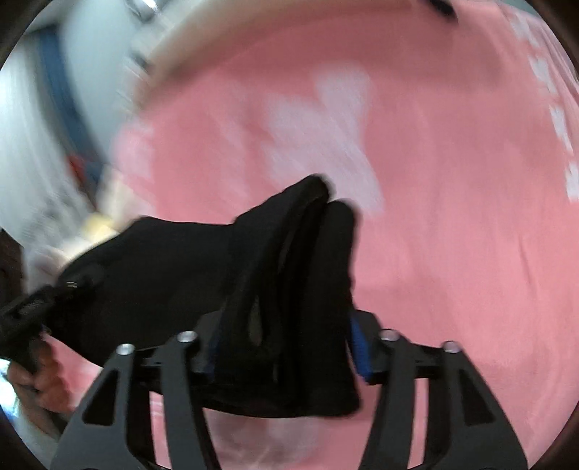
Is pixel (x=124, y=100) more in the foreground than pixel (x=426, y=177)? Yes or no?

no

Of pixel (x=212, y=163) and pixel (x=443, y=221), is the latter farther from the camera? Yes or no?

no

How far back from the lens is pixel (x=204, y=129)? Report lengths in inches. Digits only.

16.0

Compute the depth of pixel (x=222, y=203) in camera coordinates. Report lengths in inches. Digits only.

16.0

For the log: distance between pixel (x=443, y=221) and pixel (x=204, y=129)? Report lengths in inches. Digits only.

17.9

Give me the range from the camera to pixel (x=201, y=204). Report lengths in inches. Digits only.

16.7

